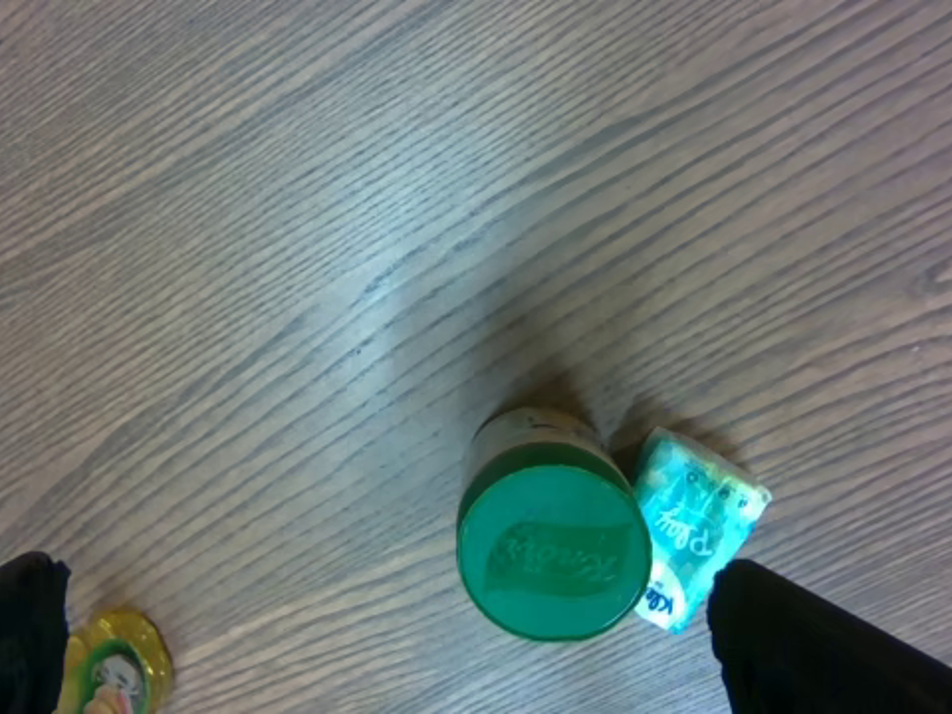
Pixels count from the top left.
Would the small teal packet @ (703,504) mostly fit inside a crop of the image's right half?
Answer:
yes
In a depth map from this camera where larger values mean farther, would the small yellow bottle @ (118,667) have a larger value than the green-lidded jar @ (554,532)?
Answer:
yes
From the camera's view, which side of the gripper, right or left, is the same side the small yellow bottle @ (118,667) is on?
Answer:
left
If the picture were mirrored horizontally, on which side of the green-lidded jar would the small yellow bottle @ (118,667) show up, left or right?
Answer:
right
Does a tool sliding straight from the green-lidded jar to the small teal packet @ (703,504) move toward the image's left edge?
Answer:
no
